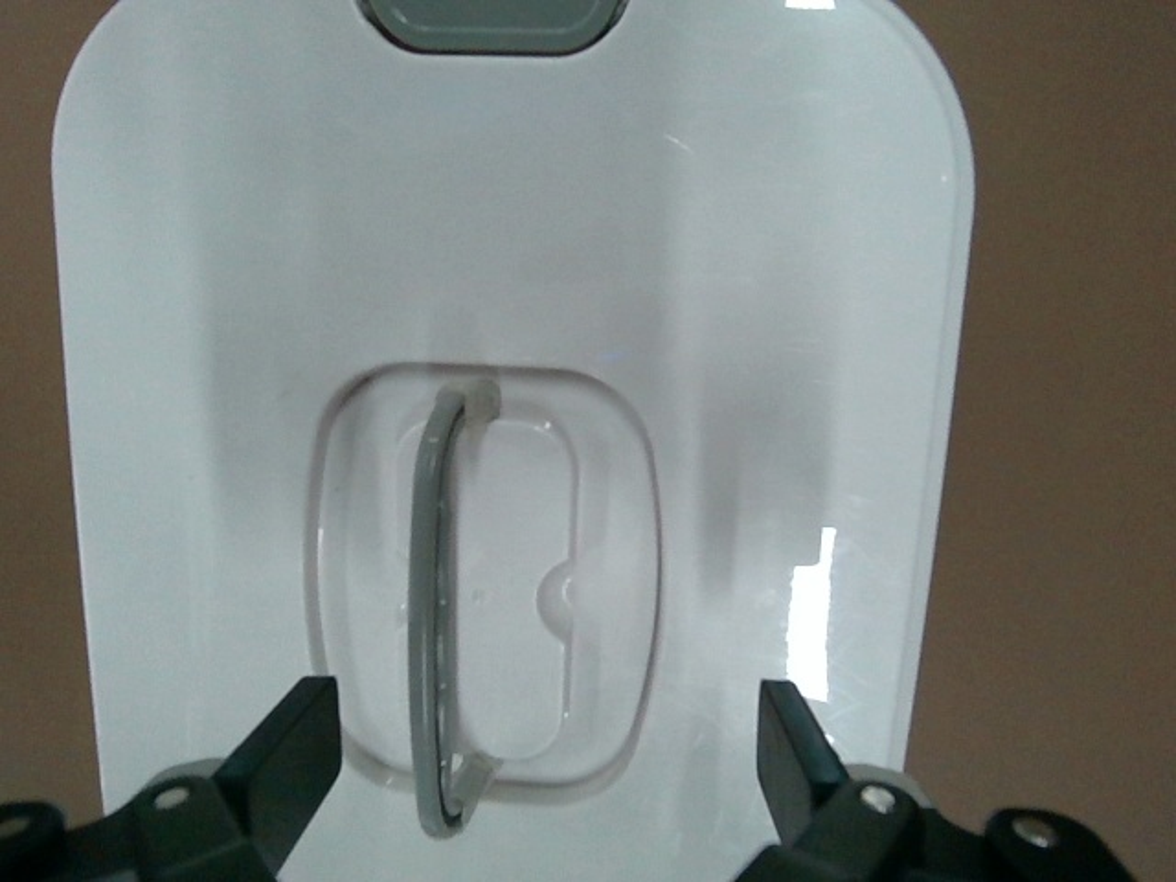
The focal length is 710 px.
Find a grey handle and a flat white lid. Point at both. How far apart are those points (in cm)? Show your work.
Grey handle: at (434, 607), depth ≈ 17.2 cm
Flat white lid: at (515, 274), depth ≈ 17.8 cm
Gap across the image ≈ 8.4 cm
Depth gap = 17.8 − 17.2 = 0.6 cm
Distance = √(gap across the image² + depth gap²) = √(8.4² + 0.6²) = 8.4 cm
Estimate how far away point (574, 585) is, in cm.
19.5
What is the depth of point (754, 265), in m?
0.173
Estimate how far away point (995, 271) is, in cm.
17.3
